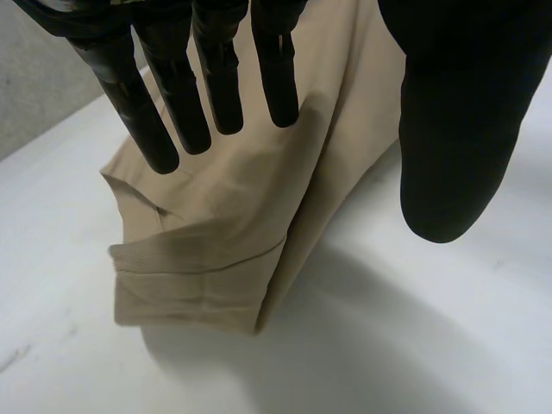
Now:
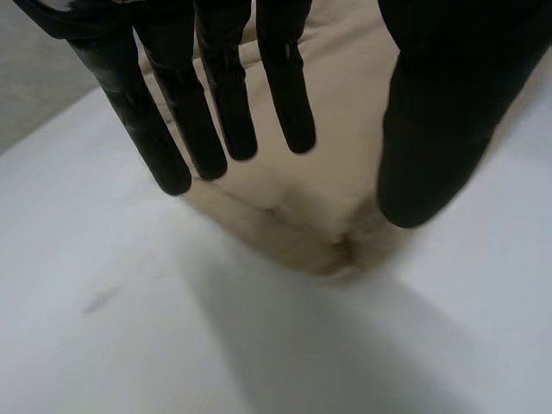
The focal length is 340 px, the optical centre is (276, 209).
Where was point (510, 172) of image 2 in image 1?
[395, 237]
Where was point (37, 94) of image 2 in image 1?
[0, 127]
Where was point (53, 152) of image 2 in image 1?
[8, 188]
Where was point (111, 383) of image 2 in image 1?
out of view
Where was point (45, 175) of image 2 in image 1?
out of view
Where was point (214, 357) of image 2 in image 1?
out of view
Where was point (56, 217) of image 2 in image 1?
out of view
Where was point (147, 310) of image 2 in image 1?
[53, 371]
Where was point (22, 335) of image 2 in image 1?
out of view
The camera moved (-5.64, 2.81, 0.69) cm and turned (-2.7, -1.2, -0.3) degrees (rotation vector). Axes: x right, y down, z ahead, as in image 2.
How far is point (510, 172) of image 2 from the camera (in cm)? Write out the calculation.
Same point in image 1: (395, 237)
Lens distortion: small
With the camera's turn undone = (395, 237) rotated by (2.7, 1.2, 0.3) degrees = (403, 222)
Shift in x = 403 - 510 = -107 px
Pixels from centre = 403 - 276 = 127 px
Depth = (focal length * move right - pixels from centre * move ahead) / shift = (340 * (-5.64) - 127 * 0.69) / (-107) = (-1917.6 - 87.63) / (-107) = -2005.23 / (-107) = 18.7 cm
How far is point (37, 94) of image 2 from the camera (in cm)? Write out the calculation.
Same point in image 1: (0, 127)
Lens distortion: small
With the camera's turn undone = (0, 127) rotated by (2.7, 1.2, 0.3) degrees = (9, 110)
Shift in x = 9 - 37 = -28 px
Pixels from centre = 9 - 276 = -267 px
Depth = (focal length * move right - pixels from centre * move ahead) / shift = (340 * (-5.64) - (-267) * 0.69) / (-28) = (-1917.6 - (-184.23)) / (-28) = -1733.37 / (-28) = 61.9 cm
